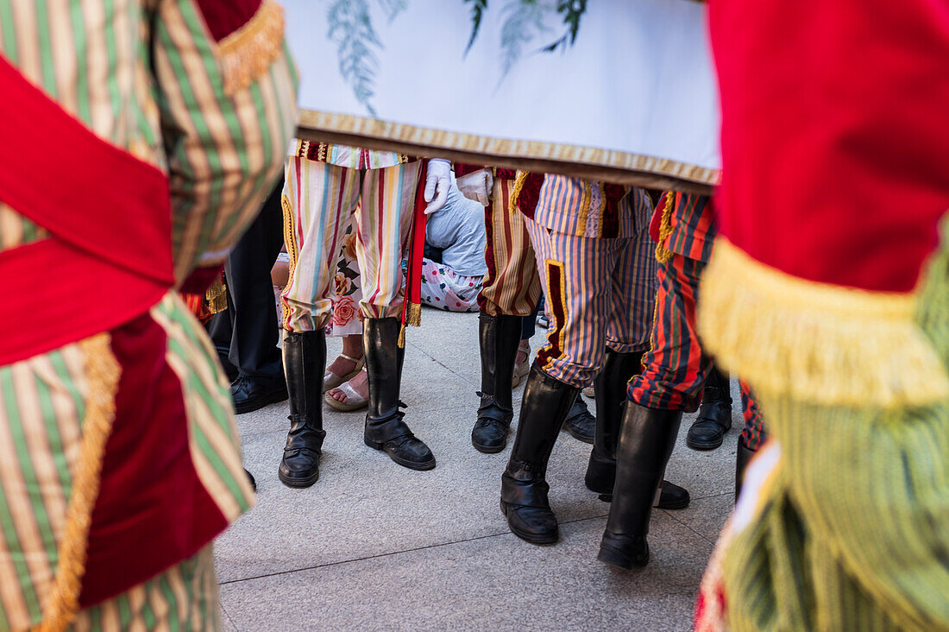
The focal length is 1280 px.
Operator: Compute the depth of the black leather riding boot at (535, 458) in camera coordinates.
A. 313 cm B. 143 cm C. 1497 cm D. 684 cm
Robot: A.
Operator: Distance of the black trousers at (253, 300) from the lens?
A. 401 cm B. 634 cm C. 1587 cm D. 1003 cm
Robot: A.
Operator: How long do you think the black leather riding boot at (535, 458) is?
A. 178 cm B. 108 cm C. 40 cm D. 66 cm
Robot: C.
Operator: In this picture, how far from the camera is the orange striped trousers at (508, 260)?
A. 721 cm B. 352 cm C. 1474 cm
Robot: B.
